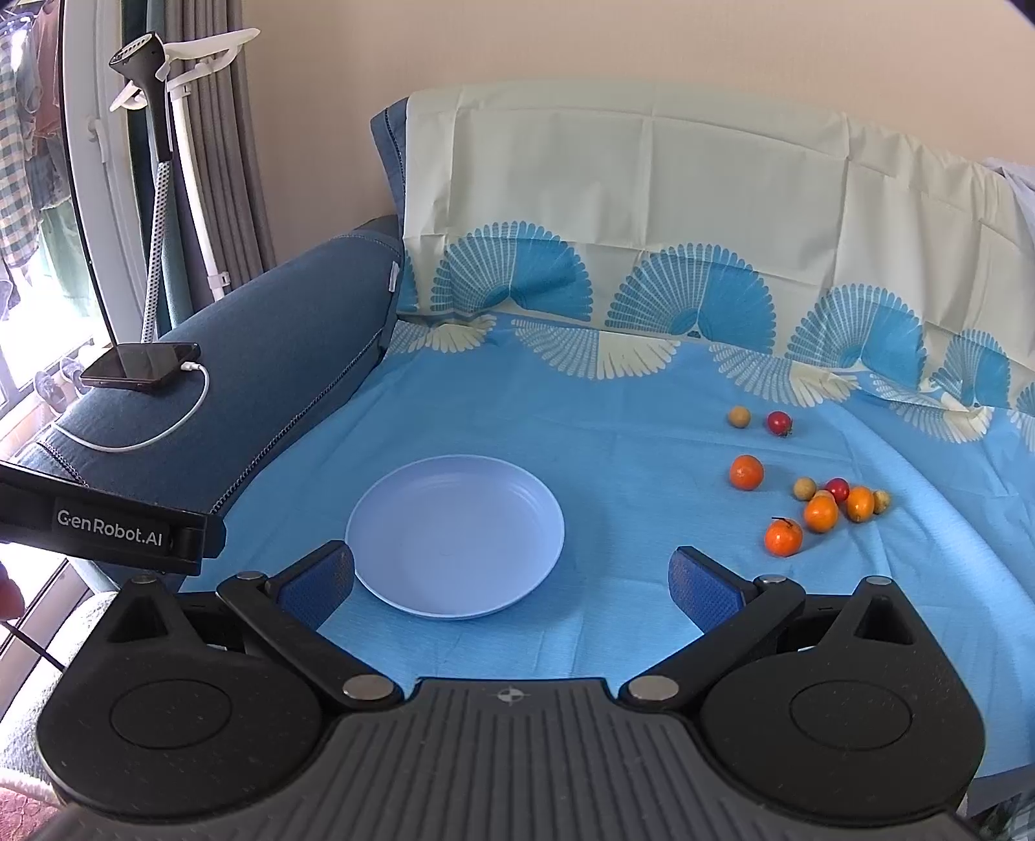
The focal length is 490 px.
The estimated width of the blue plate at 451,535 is 19.5 cm.
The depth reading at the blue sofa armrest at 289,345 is 53.4 cm.
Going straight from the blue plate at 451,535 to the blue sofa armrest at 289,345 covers 30.7 cm.
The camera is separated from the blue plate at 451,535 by 44.0 cm.
